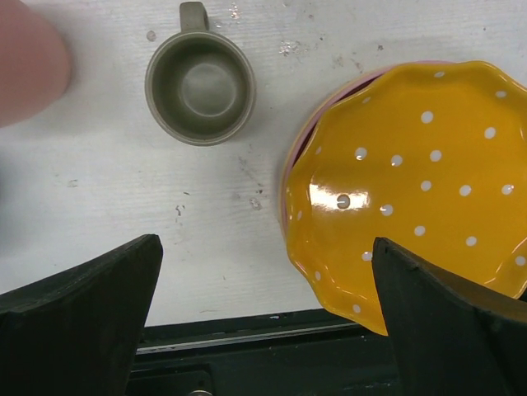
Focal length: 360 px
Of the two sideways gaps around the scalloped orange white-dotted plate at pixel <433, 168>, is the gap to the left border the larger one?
yes
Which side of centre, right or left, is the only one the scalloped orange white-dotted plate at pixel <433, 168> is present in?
right
